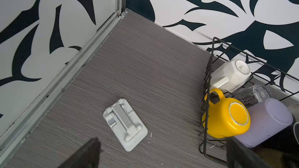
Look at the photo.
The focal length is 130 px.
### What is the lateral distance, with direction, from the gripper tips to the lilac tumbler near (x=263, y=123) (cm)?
Best guess: 24.1 cm to the right.

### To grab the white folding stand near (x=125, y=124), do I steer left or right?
My answer: left.

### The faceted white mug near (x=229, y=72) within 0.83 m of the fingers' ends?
Yes

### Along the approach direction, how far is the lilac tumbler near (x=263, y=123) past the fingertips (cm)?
15.7 cm forward.

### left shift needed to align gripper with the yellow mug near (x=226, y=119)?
No

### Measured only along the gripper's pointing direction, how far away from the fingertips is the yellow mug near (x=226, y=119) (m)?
Looks like 0.159 m.

